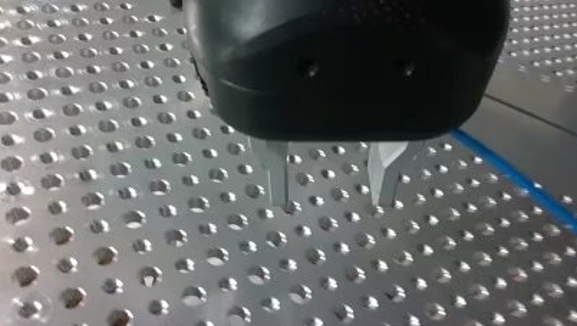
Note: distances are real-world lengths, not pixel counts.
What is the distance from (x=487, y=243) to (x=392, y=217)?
0.174 feet

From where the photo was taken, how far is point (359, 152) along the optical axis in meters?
0.25

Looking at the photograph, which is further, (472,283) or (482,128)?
(482,128)

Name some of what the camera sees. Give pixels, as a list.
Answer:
- cable (526, 184)

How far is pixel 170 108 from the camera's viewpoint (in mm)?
236

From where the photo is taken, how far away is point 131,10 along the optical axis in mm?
280

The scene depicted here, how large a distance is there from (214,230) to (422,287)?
10.2 centimetres

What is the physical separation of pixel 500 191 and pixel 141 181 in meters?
0.20

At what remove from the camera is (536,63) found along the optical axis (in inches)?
13.96

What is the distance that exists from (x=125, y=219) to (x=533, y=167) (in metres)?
0.24

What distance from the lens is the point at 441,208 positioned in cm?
23.5

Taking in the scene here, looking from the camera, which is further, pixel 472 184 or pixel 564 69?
pixel 564 69

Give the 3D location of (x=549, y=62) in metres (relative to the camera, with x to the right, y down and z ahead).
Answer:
(0.217, -0.084, 0.361)

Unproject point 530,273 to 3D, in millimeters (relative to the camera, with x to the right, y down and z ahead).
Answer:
(125, 57, 222)

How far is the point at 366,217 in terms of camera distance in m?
0.22

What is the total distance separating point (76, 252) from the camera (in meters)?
0.18

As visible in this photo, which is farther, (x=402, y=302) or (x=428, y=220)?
(x=428, y=220)

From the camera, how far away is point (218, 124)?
0.778 feet
